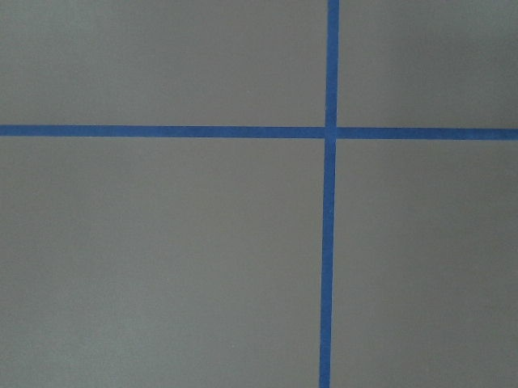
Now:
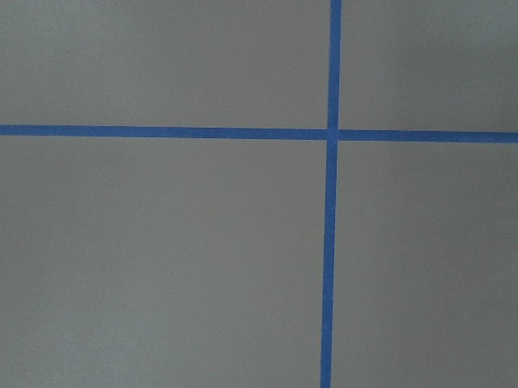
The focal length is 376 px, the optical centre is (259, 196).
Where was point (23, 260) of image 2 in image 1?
[10, 265]
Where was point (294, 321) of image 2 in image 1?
[291, 326]
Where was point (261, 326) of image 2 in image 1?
[258, 331]
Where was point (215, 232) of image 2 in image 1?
[209, 235]
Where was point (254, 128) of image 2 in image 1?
[249, 126]
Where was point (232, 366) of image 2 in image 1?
[228, 373]
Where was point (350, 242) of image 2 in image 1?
[349, 245]
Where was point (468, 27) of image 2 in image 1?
[472, 18]
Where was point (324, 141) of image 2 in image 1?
[322, 140]
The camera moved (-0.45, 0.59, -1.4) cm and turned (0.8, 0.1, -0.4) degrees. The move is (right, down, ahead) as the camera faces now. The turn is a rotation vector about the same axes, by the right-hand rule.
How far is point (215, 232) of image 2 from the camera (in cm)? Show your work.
In image 1: (209, 235)
Lens distortion: small
With the camera's turn undone = (209, 235) rotated by (-0.8, -0.1, 0.4) degrees = (208, 240)
Shift in y = 240 - 232 = 8 px, too small to triangulate
Depth by eye ~ 35.1 cm
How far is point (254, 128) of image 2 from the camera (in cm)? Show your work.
In image 1: (249, 126)
Lens distortion: small
With the camera's turn undone = (249, 126) rotated by (-0.8, -0.1, 0.4) degrees = (249, 131)
Shift in x = 249 - 254 = -5 px, too small to triangulate
Depth by eye ~ 34.6 cm
